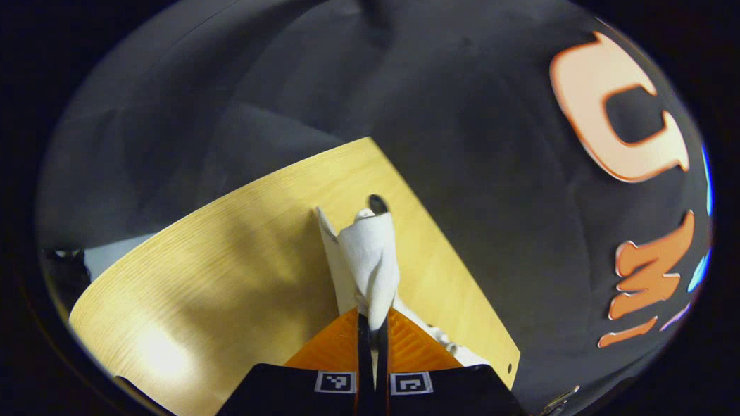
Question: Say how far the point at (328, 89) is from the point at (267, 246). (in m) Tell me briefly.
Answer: A string stretched from the point at (328, 89) to the point at (267, 246) would measure 0.325m.

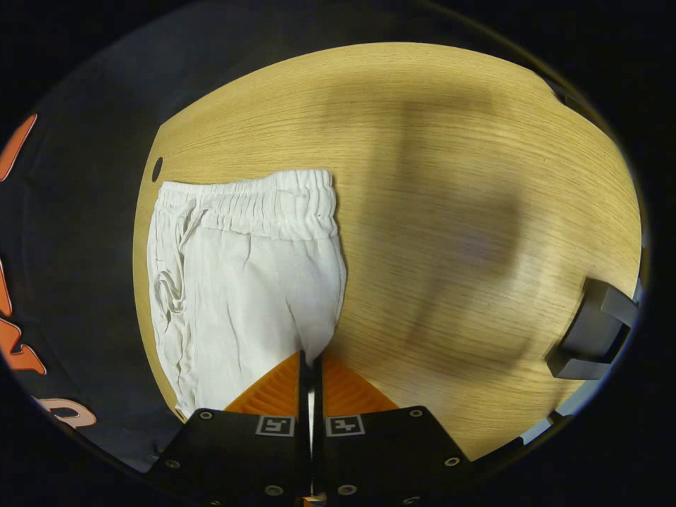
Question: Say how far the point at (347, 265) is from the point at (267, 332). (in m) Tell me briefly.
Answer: A string stretched from the point at (347, 265) to the point at (267, 332) would measure 0.075m.

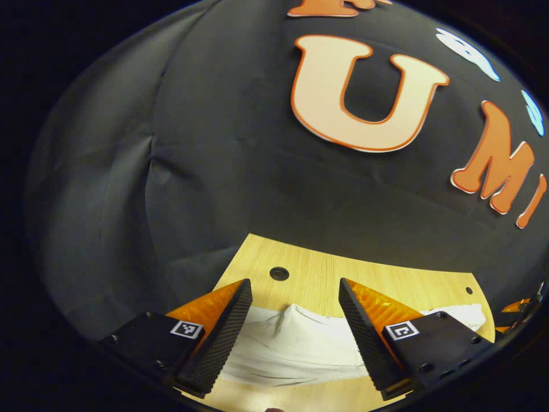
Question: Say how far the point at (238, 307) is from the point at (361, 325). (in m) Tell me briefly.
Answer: A string stretched from the point at (238, 307) to the point at (361, 325) would measure 0.082m.

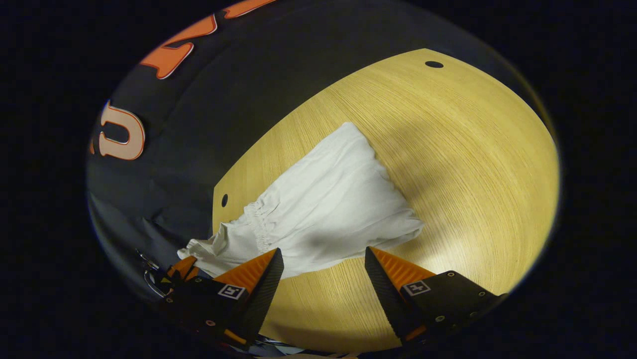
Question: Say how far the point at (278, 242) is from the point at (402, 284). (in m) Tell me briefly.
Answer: A string stretched from the point at (278, 242) to the point at (402, 284) would measure 0.223m.

